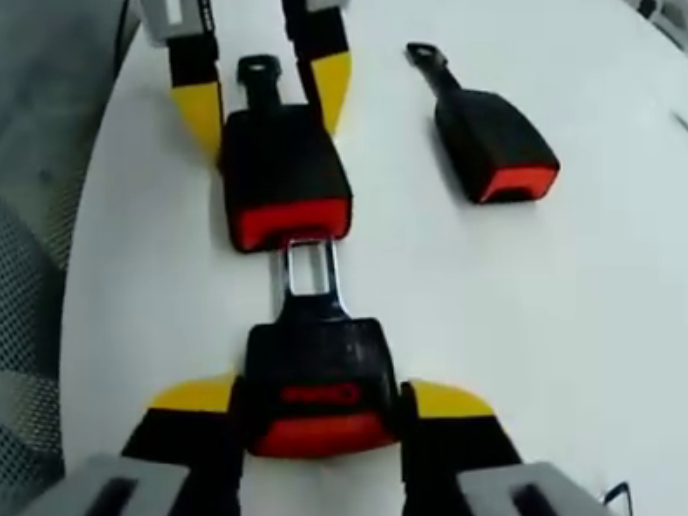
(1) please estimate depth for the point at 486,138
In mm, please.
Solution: Close to 163 mm.
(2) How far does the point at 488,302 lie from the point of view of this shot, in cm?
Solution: Around 15.3 cm.
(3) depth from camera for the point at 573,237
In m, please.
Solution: 0.177 m, roughly.
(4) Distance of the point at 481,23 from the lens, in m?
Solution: Roughly 0.299 m from the viewpoint.
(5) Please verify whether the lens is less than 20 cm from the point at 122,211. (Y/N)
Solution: Y
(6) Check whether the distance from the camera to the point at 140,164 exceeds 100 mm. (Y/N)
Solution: Y
